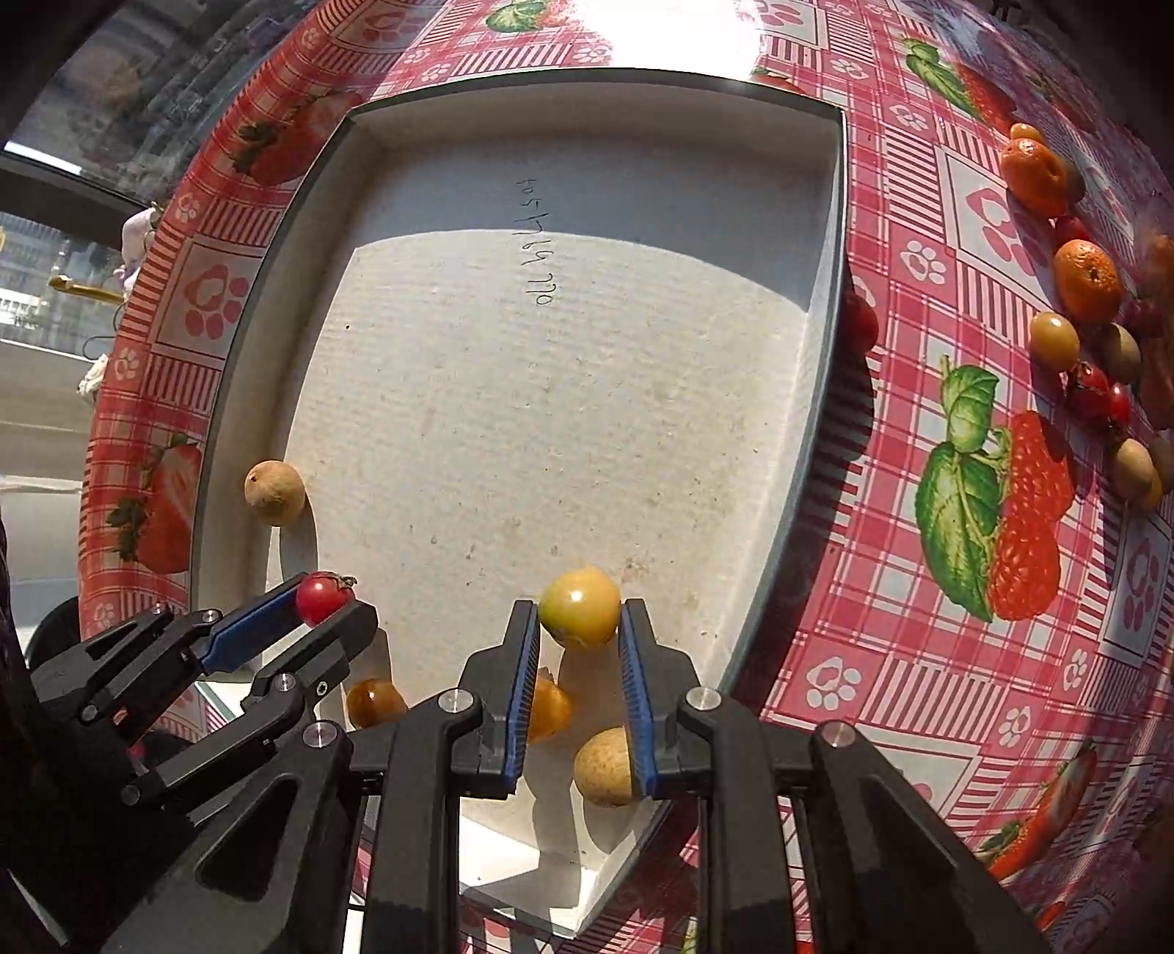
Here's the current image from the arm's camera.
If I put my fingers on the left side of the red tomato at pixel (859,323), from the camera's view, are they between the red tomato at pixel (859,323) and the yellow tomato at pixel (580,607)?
yes
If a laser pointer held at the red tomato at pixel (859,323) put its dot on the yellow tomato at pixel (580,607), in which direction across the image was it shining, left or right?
left
